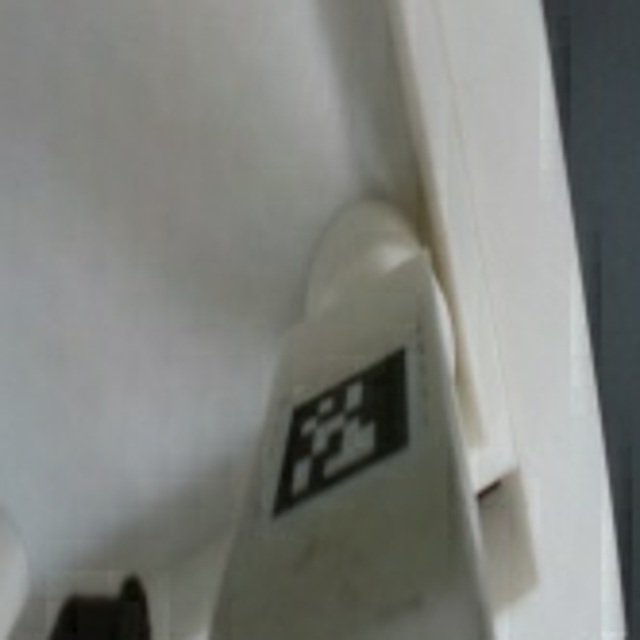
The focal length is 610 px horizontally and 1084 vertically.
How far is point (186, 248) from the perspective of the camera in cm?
15.6

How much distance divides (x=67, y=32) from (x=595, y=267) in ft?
0.459

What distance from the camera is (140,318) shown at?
159 millimetres

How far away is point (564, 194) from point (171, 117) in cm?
9.2

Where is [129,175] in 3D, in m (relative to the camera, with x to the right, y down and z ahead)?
(-0.046, -0.020, 0.153)

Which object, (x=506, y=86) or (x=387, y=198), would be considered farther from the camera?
(x=387, y=198)

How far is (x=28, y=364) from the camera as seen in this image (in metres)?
0.159

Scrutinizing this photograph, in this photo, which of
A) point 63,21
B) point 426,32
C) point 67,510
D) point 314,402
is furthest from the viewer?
point 67,510

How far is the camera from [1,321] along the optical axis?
157mm

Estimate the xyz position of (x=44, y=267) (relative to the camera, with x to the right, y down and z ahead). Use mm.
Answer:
(-68, -7, 155)

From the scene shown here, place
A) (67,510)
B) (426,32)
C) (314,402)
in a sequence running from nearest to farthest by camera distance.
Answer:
(314,402) < (426,32) < (67,510)

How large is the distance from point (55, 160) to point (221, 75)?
0.041 metres

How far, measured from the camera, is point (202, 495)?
16.8 cm

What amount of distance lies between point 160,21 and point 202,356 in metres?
0.048

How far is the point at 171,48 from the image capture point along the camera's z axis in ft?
0.485

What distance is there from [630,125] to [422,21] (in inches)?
2.83

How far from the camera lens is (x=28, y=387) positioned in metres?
0.160

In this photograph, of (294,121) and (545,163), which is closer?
(545,163)

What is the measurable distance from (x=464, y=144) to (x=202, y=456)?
0.276 feet

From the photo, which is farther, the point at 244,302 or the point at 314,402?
the point at 244,302

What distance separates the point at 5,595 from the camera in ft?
0.516

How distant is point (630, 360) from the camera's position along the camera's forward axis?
0.171 m

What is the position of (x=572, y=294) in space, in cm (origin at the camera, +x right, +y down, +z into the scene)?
(5.7, -0.3, 13.4)
